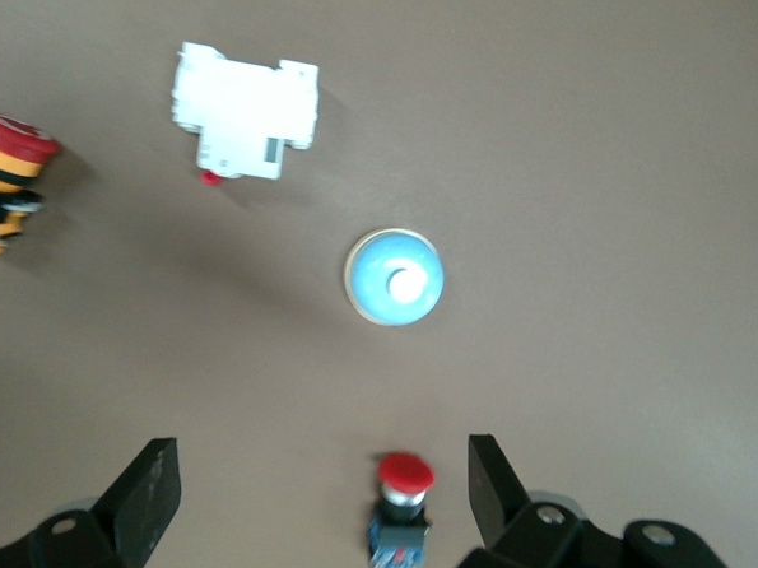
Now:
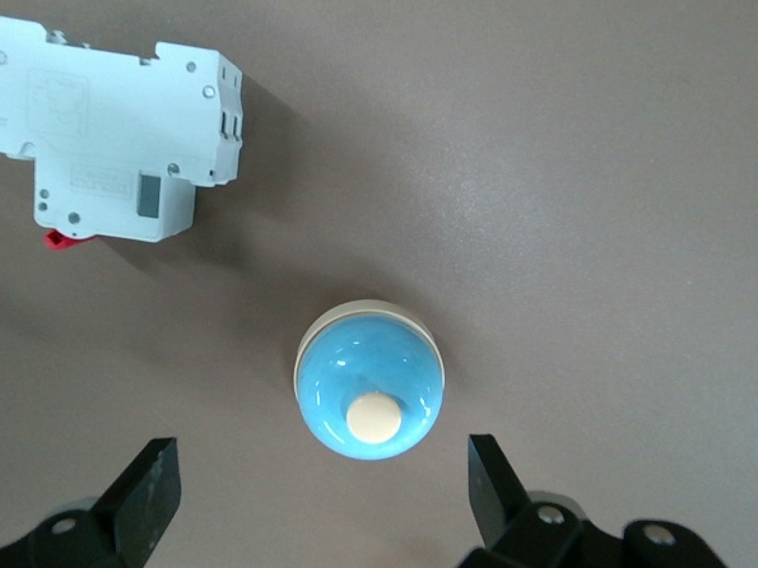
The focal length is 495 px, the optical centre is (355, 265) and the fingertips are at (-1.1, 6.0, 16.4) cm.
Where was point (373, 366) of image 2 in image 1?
[403, 259]
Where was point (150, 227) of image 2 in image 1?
[272, 168]
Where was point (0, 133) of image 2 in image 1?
[184, 110]
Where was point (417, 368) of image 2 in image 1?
[429, 263]
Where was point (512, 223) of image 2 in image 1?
[478, 179]
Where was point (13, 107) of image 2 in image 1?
[193, 95]
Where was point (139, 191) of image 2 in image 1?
[266, 147]
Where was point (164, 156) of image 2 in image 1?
[283, 125]
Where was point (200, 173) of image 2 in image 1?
[304, 136]
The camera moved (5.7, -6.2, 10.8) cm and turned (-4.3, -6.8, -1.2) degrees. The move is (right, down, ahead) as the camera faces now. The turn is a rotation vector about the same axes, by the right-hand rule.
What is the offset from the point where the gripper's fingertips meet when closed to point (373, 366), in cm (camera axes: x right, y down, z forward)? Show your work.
In image 1: (403, 259)
Lens distortion: small
Without the rotation = (403, 259) rotated by (4.3, 6.8, 1.2) degrees = (464, 223)
Shift in y = 223 − 366 = -143 px
Pixels from centre = 223 − 265 = -42 px
Depth = (focal length × move down − pixels from centre × move ahead) ÷ shift = (495 × (-6.2) − (-42) × 10.8) ÷ (-143) = (-3069 − (-453.6)) ÷ (-143) = -2615.4 ÷ (-143) = 18.3 cm
Right of the camera = (x − centre x) × depth ÷ focal length = (373 − 355) × 18.3 ÷ 495 = 0.7 cm
Down from the camera = (y − centre y) × depth ÷ focal length = (366 − 265) × 18.3 ÷ 495 = 3.7 cm
Offset = (right, down, depth) − fingertips = (0.7, 3.7, 18.3) − (-1.1, 6.0, 16.4) = (1.8, -2.3, 1.9) cm
Between the fingers? no
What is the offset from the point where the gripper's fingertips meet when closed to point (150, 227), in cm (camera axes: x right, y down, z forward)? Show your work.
In image 1: (272, 168)
Lens distortion: small
Without the rotation = (272, 168) rotated by (4.3, 6.8, 1.2) degrees = (333, 129)
Shift in x = 333 − 150 = 183 px
Pixels from centre = 333 − 355 = -22 px
Depth = (focal length × move right − pixels from centre × move ahead) ÷ shift = (495 × 5.7 − (-22) × 10.8) ÷ 183 = (2821.5 − (-237.6)) ÷ 183 = 3059.1 ÷ 183 = 16.7 cm
Right of the camera = (x − centre x) × depth ÷ focal length = (150 − 355) × 16.7 ÷ 495 = -6.9 cm
Down from the camera = (y − centre y) × depth ÷ focal length = (227 − 265) × 16.7 ÷ 495 = -1.3 cm
Offset = (right, down, depth) − fingertips = (-6.9, -1.3, 16.7) − (-1.1, 6.0, 16.4) = (-5.8, -7.3, 0.3) cm
Between the fingers? no
